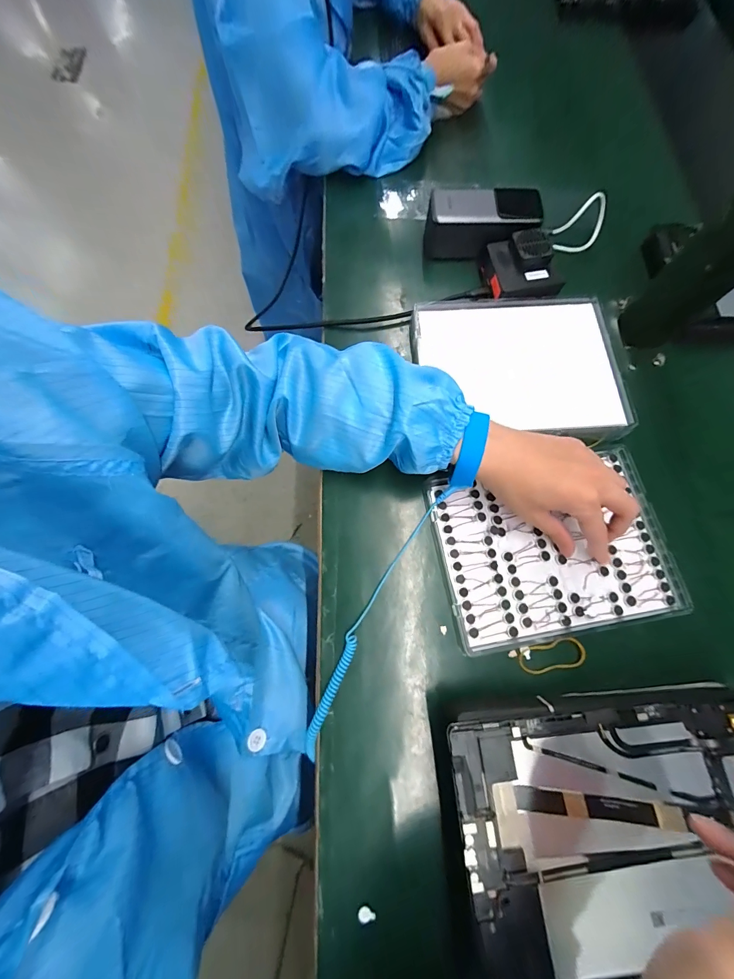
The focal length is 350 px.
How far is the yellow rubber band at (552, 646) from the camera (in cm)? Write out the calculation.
Opposite edges: (518, 665), (585, 649)
Actual size ≈ 6.2 cm
Size in the image = sqrt((585 - 518)^2 + (665 - 649)^2) = 69 px
Distance = focal length * actual size / size in the image = 350 * 6.2 / 69 = 31.4 cm
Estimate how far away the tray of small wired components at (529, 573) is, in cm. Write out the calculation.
Opposite edges: (447, 588), (658, 527)
Actual size ≈ 21.2 cm
Size in the image = sqrt((658 - 447)^2 + (588 - 527)^2) = 220 px
Distance = focal length * actual size / size in the image = 350 * 21.2 / 220 = 33.7 cm
